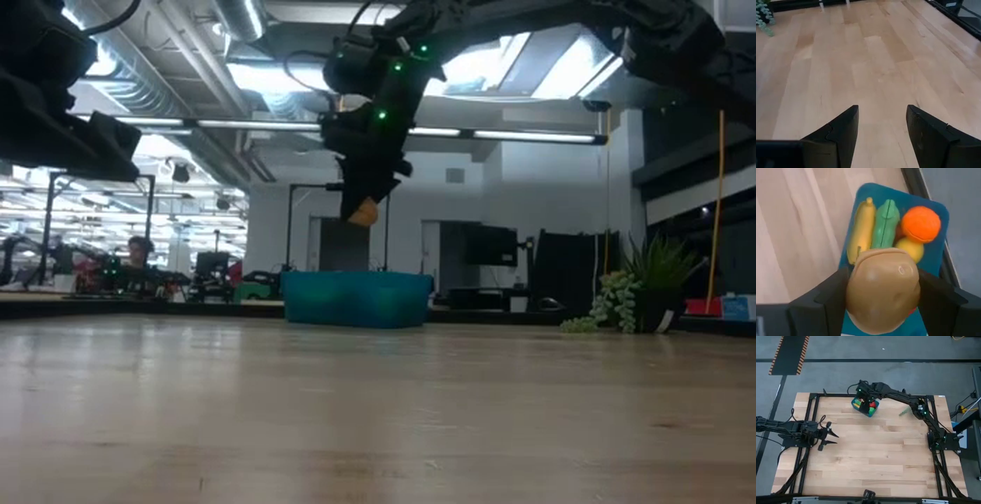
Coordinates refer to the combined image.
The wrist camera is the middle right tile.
From the look of it, point (891, 298) is 0.082 m from the camera.
Point (895, 226) has a depth from the camera of 0.206 m.
The green toy vegetable at (884, 227) has a depth from the camera of 0.203 m.
